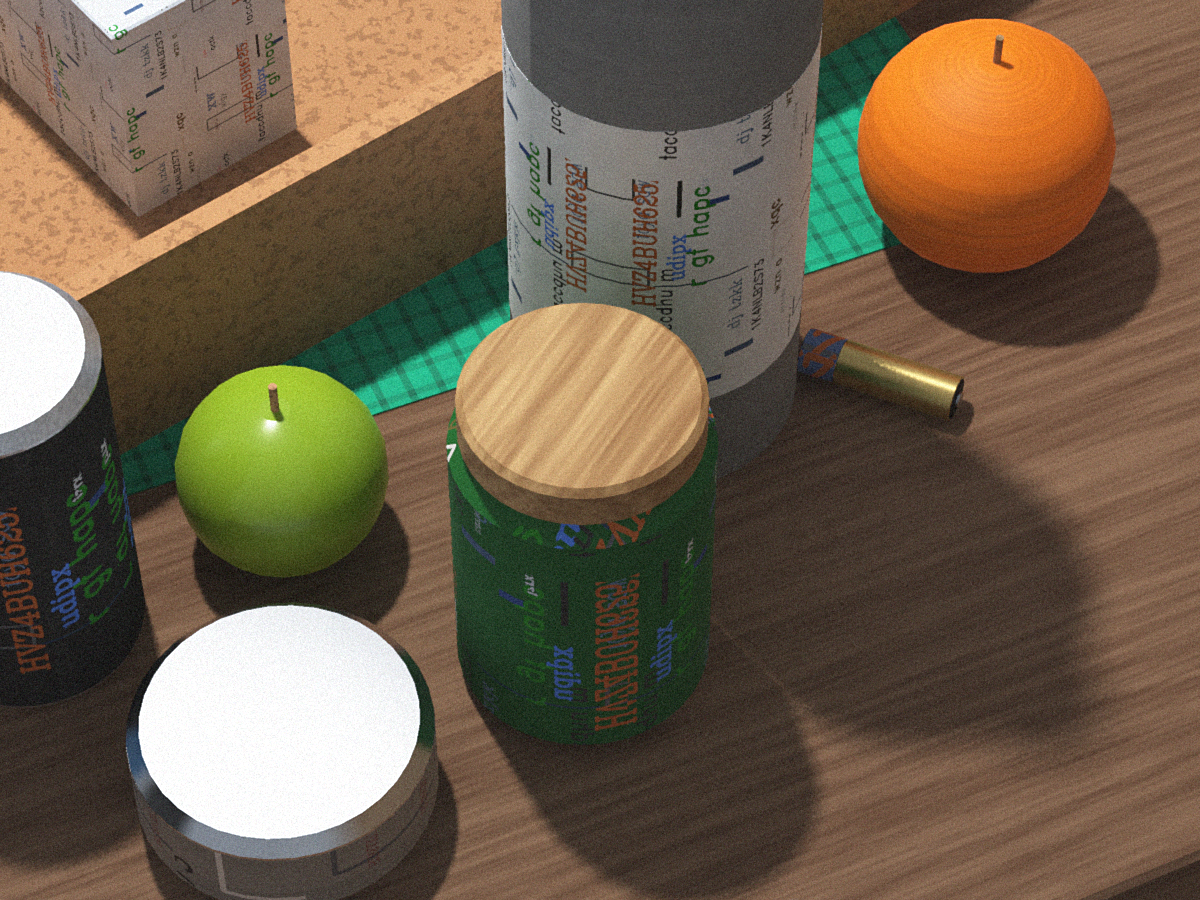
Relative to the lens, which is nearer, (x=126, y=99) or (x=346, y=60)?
(x=126, y=99)

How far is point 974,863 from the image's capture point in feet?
3.121

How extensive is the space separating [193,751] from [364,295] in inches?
7.55

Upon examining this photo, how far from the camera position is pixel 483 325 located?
107.3cm

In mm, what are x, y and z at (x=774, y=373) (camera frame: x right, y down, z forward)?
(52, -23, 1017)

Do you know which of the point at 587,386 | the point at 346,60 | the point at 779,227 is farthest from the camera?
the point at 346,60

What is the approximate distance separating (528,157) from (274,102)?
7.17 inches

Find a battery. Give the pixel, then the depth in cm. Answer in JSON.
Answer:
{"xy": [880, 374], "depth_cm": 104.6}

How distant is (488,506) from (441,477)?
0.441 ft

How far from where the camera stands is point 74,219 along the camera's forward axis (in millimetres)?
1097

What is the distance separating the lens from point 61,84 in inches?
42.98

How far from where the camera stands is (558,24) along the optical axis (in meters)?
0.894

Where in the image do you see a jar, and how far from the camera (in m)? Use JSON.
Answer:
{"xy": [582, 522], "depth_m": 0.892}

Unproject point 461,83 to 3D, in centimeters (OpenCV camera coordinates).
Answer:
(-4.2, -11.1, 103.5)

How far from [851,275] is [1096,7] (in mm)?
151

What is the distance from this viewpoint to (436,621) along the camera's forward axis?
100.3cm

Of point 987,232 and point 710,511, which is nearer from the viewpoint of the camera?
point 710,511

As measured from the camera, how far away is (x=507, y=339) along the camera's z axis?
0.916 meters

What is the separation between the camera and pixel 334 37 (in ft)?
3.769
